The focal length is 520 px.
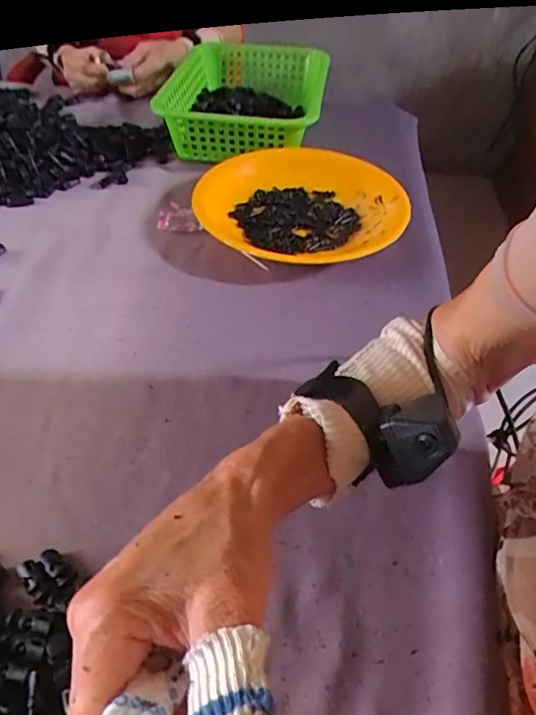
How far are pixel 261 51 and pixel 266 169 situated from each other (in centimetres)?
34.7

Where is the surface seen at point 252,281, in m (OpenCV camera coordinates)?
(-0.017, -0.081, 0.558)

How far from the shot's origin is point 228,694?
6.08 inches

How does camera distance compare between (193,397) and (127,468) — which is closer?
(127,468)

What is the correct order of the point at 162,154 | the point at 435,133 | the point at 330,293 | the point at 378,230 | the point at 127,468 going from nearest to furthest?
the point at 127,468
the point at 330,293
the point at 378,230
the point at 162,154
the point at 435,133

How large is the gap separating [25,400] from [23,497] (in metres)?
0.093

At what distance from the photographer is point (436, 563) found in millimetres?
349

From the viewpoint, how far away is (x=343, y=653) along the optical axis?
31.1cm

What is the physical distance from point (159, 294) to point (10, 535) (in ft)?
0.888

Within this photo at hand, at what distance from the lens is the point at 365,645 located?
31.5 cm

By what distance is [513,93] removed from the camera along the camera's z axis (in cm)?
155.7

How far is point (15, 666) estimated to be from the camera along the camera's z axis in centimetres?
28.6

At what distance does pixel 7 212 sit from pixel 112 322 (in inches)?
9.91

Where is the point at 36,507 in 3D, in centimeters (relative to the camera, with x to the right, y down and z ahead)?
(-16.5, 10.7, 37.1)

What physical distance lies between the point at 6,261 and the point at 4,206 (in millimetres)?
115

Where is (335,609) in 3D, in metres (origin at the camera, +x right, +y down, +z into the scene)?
(0.043, 0.159, 0.329)

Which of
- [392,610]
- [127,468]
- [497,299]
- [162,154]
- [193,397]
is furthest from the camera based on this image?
[162,154]

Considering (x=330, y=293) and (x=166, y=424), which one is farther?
(x=330, y=293)

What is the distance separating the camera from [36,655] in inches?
11.35

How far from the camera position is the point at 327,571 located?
1.138 ft

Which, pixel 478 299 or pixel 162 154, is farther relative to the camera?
pixel 162 154

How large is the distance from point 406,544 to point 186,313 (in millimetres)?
296

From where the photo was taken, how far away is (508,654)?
29.4 centimetres
